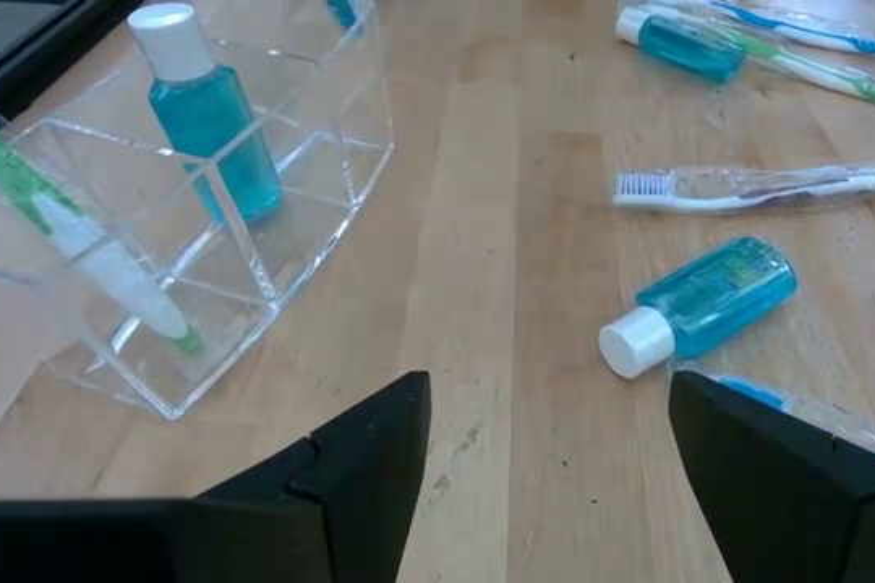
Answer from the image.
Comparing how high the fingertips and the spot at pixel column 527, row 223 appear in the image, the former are lower.
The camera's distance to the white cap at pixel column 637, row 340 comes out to 0.196 m.
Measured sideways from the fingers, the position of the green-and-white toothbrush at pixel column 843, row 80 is 0.217 m right.
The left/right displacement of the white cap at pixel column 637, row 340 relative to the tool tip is 0.041 m right.
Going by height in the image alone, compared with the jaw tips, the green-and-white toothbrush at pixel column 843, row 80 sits higher.
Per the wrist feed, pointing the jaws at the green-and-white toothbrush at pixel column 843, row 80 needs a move up.
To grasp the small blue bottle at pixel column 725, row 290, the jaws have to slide right.
